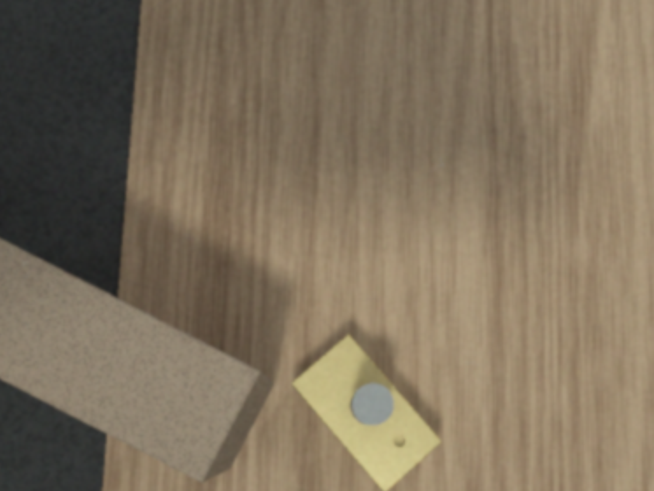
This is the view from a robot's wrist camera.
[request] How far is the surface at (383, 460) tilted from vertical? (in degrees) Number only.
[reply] 90
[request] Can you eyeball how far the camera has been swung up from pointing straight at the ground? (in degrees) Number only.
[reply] 14
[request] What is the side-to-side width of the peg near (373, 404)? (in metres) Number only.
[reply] 0.018
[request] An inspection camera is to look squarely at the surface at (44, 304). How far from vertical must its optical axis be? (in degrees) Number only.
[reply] 0
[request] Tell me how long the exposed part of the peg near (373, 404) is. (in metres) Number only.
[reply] 0.028
